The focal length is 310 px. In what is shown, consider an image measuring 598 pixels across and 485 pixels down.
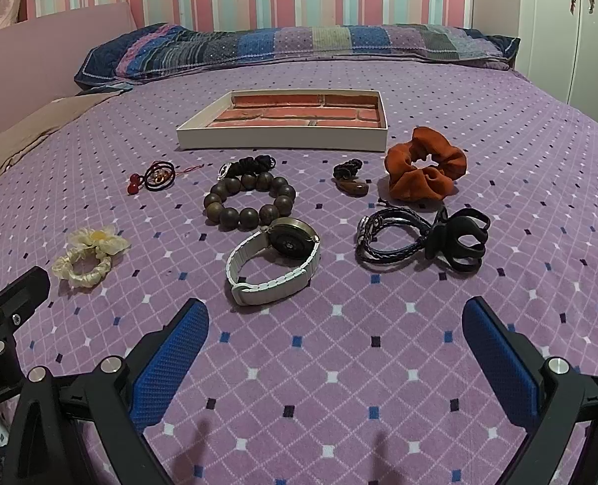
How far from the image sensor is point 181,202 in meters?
0.331

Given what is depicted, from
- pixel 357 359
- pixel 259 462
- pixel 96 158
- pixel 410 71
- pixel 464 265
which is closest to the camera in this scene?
pixel 259 462

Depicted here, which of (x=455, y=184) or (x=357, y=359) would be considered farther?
(x=455, y=184)

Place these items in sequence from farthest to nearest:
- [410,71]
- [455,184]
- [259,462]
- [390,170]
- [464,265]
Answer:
1. [410,71]
2. [455,184]
3. [390,170]
4. [464,265]
5. [259,462]

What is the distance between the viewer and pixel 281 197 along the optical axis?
29.5cm

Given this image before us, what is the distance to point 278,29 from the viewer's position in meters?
1.212

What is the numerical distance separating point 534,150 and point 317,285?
0.442 m

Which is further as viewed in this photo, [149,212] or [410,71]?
[410,71]

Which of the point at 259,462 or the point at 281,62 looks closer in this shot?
the point at 259,462

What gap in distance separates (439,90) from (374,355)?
0.730 m

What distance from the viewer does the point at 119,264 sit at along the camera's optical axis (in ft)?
0.853

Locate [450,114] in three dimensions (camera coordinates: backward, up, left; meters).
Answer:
(-0.519, 0.252, -0.297)

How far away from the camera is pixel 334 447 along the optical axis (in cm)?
15.1

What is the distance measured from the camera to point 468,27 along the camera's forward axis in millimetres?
1329

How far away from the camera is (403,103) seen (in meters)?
0.573

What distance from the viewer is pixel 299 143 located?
0.416m

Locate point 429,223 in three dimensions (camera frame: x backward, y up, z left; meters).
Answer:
(-0.256, 0.016, -0.115)

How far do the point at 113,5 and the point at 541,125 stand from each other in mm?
2282

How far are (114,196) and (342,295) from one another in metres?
0.329

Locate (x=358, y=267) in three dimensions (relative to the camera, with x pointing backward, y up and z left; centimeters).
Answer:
(-23.6, -2.0, -4.6)

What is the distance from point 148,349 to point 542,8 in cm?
170.2

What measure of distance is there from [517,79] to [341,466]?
4.444 feet

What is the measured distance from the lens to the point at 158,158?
1.447 feet
